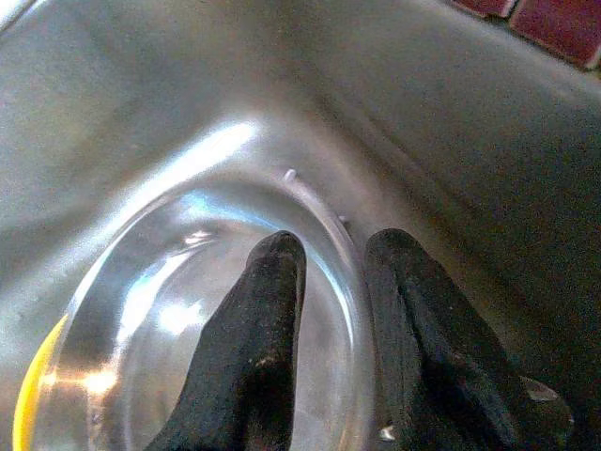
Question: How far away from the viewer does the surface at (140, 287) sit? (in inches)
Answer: It's 7.6 inches away.

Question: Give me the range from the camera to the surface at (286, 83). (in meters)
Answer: Its depth is about 0.219 meters.

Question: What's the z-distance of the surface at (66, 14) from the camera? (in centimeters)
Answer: It's 19.0 centimeters away.

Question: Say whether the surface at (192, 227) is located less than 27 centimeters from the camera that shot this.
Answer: yes

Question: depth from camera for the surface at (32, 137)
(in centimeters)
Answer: Around 22.3 centimeters.

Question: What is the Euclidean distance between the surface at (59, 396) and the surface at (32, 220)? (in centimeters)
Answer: My estimate is 13.7 centimeters.

